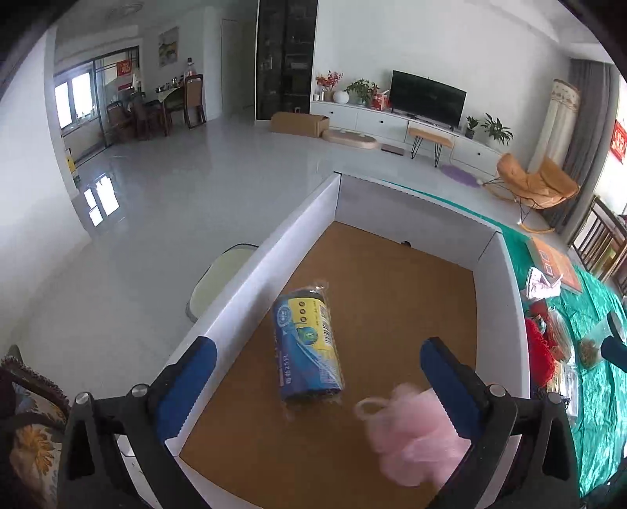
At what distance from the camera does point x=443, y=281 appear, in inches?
13.5
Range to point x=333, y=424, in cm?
19.8
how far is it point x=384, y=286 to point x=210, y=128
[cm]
363.8
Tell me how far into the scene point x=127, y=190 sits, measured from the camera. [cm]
163.7
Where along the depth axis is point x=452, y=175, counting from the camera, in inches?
81.9
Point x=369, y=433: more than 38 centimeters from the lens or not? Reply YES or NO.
NO.
